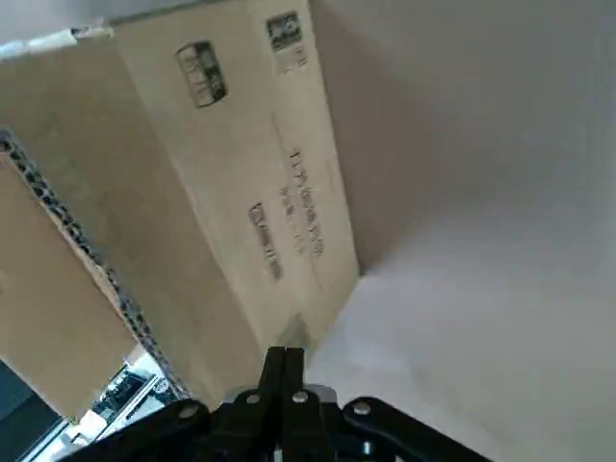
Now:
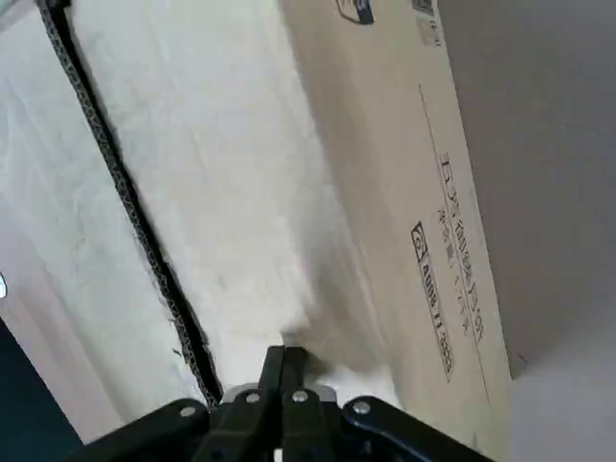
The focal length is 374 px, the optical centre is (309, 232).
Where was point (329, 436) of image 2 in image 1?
on the gripper
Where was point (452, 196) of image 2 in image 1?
[300, 174]
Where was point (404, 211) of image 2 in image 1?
[247, 199]
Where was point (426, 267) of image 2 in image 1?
[263, 225]
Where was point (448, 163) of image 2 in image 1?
[298, 153]
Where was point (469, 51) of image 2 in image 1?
[331, 63]
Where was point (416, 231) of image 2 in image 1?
[255, 208]
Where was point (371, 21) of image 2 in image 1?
[223, 95]
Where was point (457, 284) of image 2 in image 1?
[296, 228]
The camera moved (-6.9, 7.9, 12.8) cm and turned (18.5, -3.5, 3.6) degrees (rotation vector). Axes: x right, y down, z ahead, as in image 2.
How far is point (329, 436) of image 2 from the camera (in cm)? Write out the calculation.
Match in image 1: it moves with the camera, so can't triangulate
Estimated depth ≈ 8.3 cm
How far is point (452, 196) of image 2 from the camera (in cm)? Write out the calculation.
Match in image 1: (300, 174)
Lens distortion: small
With the camera's turn undone = (300, 174) rotated by (-18.5, 3.5, -3.6) degrees = (323, 296)
Parallax in x = 323 − 452 = -129 px
Pixels from centre = 323 − 309 = 14 px
Depth = (focal length × move right − pixels from centre × move ahead) / parallax = (374 × (-6.9) − 14 × 12.8) / (-129) = (-2580.6 − 179.2) / (-129) = -2759.8 / (-129) = 21.4 cm
